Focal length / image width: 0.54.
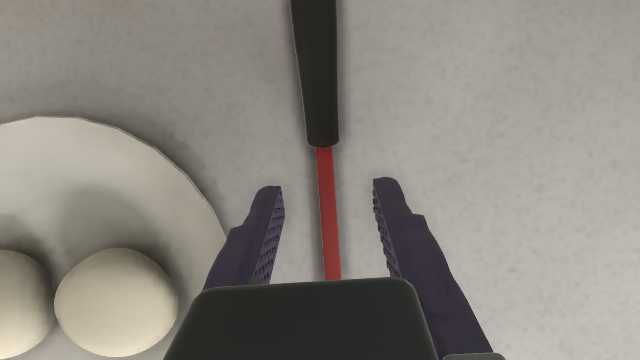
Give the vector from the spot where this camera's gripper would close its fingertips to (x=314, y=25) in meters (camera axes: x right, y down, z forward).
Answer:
(-0.007, -0.089, 0.016)

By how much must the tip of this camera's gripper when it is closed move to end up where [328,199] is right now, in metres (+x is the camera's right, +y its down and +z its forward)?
(0.001, 0.002, 0.024)

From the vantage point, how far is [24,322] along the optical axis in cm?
18.2

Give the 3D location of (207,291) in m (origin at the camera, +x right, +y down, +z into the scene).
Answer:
(-0.016, 0.016, 0.050)

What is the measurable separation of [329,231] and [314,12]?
0.116 m

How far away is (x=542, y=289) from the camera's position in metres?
0.201

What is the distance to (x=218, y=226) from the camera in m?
0.185

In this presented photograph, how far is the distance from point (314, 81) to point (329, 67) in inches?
0.43

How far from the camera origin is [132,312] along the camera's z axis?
17.2 centimetres

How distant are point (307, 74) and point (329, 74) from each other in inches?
0.46

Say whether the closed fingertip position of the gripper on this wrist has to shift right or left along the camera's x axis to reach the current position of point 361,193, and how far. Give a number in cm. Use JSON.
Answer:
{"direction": "right", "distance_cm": 2.0}

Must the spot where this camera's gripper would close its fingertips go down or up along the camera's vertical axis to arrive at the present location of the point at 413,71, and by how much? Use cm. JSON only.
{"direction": "up", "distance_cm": 6.9}

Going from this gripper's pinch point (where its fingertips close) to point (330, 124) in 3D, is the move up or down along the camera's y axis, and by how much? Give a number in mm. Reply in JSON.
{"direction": "up", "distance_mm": 38}

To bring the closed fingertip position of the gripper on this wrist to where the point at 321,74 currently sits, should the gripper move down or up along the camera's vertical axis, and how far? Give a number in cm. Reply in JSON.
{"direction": "up", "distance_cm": 6.4}

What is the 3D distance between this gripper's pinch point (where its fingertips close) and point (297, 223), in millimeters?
45

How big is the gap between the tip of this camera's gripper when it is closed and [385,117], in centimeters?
6.4

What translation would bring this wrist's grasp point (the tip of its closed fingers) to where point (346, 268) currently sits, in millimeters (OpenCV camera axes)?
(12, 43, 38)

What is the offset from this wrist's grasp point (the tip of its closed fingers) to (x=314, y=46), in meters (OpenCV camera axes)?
(-0.007, -0.078, 0.016)

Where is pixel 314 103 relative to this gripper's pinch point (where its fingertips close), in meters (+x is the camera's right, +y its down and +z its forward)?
(-0.007, -0.049, 0.018)

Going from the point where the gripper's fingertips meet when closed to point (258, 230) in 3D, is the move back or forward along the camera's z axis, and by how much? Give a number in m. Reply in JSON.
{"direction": "back", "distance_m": 0.040}
